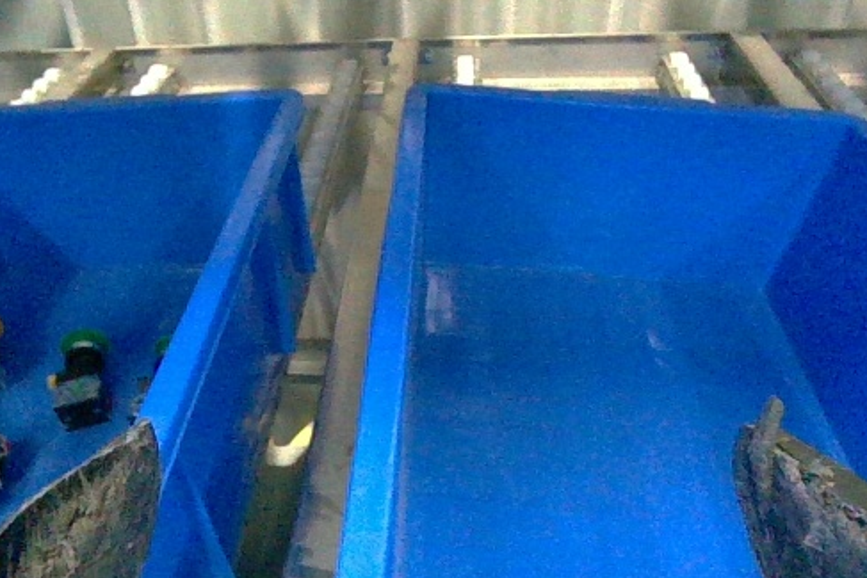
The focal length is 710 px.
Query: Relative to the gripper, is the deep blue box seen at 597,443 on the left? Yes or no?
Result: No
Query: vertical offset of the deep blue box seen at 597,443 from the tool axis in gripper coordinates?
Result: Down 282 mm
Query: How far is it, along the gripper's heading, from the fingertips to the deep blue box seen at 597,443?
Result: 313 mm
